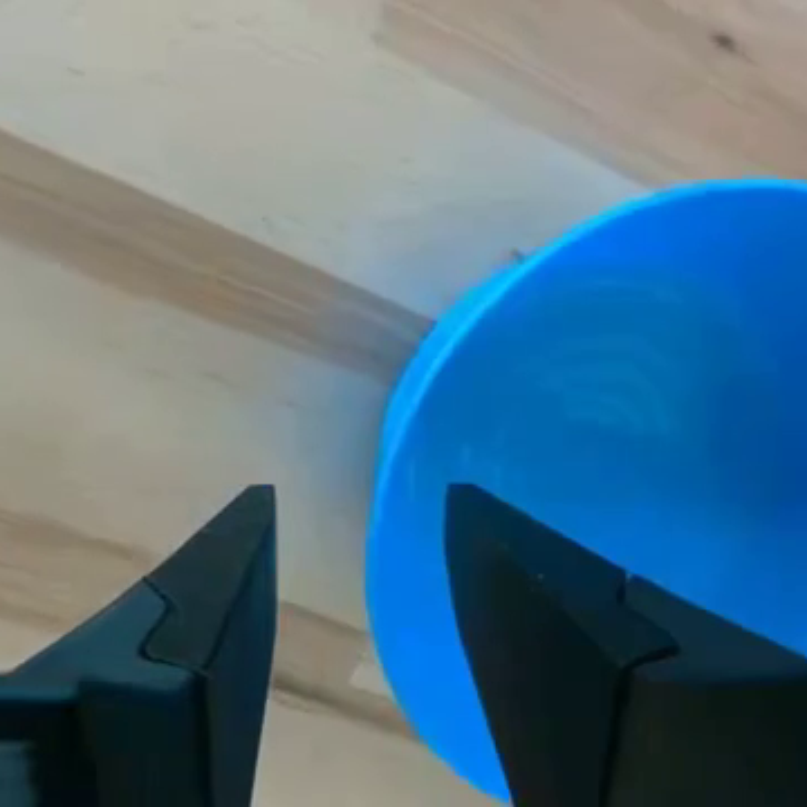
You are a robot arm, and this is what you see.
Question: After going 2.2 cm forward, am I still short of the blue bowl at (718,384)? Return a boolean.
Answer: true

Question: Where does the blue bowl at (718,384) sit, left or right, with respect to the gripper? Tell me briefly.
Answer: To grasp the blue bowl at (718,384), the jaws have to slide right.

